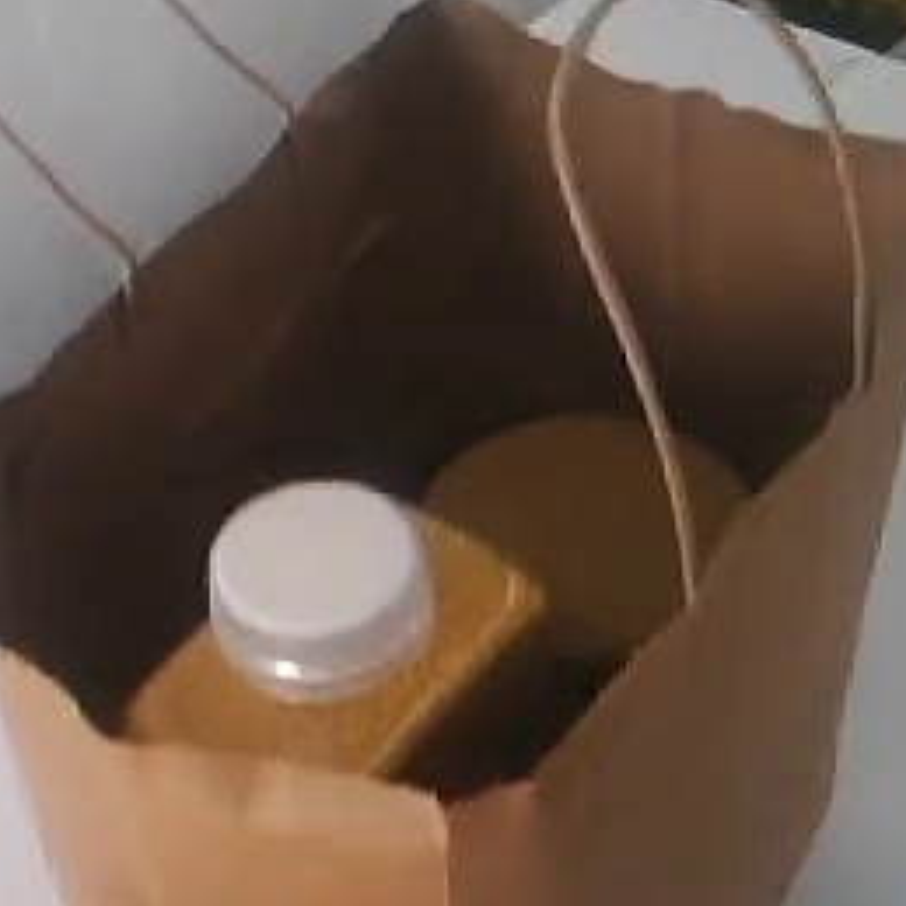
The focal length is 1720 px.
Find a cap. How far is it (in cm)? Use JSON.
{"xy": [316, 575], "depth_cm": 30.9}
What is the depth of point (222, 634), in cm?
31.5
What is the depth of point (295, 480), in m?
0.470
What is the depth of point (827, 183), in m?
0.390
